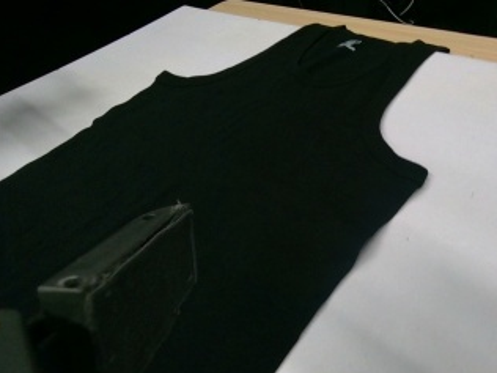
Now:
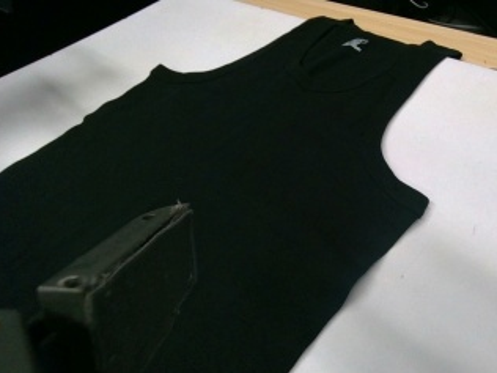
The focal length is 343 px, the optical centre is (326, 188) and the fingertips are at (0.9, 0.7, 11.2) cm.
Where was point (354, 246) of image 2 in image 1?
[360, 214]
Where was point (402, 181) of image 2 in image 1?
[401, 156]
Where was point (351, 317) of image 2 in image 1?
[362, 276]
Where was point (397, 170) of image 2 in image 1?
[396, 147]
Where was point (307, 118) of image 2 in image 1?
[308, 109]
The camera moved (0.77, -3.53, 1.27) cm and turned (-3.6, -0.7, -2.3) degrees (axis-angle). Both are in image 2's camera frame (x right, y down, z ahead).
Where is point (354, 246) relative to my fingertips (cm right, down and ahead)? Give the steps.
In image 1: (360, 214)
Lens distortion: small
Without the rotation = (360, 214) rotated by (3.6, 0.7, 2.3) degrees = (363, 194)
Shift in y = 194 − 246 = -52 px
Pixels from centre = 194 − 188 = 6 px
Depth = (focal length × move down − pixels from centre × move ahead) / shift = (343 × (-3.53) − 6 × 1.27) / (-52) = (-1210.79 − 7.62) / (-52) = -1218.41 / (-52) = 23.4 cm
Right of the camera = (x − centre x) × depth / focal length = (354 − 326) × 23.4 / 343 = 1.9 cm
Down from the camera = (y − centre y) × depth / focal length = (246 − 188) × 23.4 / 343 = 4.0 cm
Offset = (right, down, depth) − fingertips = (1.9, 4.0, 23.4) − (0.9, 0.7, 11.2) = (1.0, 3.3, 12.2) cm
If I closed now, would that point be between the fingertips? no
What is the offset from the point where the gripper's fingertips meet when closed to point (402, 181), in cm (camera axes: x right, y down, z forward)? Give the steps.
In image 1: (401, 156)
Lens distortion: small
Without the rotation = (401, 156) rotated by (3.6, 0.7, 2.3) degrees = (408, 137)
Shift in y = 137 − 181 = -44 px
Pixels from centre = 137 − 188 = -51 px
Depth = (focal length × move down − pixels from centre × move ahead) / shift = (343 × (-3.53) − (-51) × 1.27) / (-44) = (-1210.79 − (-64.77)) / (-44) = -1146.02 / (-44) = 26.0 cm
Right of the camera = (x − centre x) × depth / focal length = (402 − 326) × 26.0 / 343 = 5.8 cm
Down from the camera = (y − centre y) × depth / focal length = (181 − 188) × 26.0 / 343 = -0.5 cm
Offset = (right, down, depth) − fingertips = (5.8, -0.5, 26.0) − (0.9, 0.7, 11.2) = (4.9, -1.2, 14.8) cm
If I closed now, would that point be between the fingertips? no
